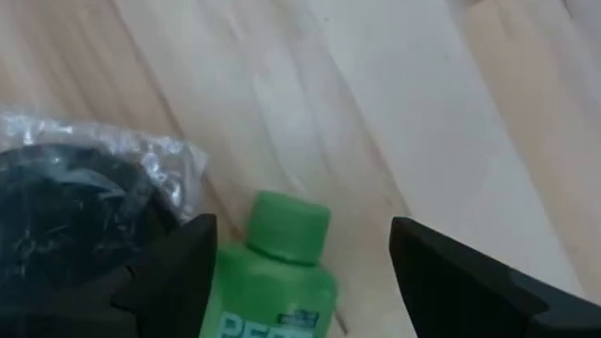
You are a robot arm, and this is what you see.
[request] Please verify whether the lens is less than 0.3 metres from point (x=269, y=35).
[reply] yes
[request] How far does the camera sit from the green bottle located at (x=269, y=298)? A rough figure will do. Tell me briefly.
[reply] Depth: 0.10 metres.
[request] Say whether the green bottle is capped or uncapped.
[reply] capped
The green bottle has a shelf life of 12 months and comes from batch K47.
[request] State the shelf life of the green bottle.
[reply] 12 months
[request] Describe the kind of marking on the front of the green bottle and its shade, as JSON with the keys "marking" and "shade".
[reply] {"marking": "lettering", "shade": "pale"}
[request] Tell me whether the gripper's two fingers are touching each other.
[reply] No, they are apart.
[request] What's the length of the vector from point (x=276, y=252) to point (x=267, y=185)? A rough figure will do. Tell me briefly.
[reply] ~0.03 metres
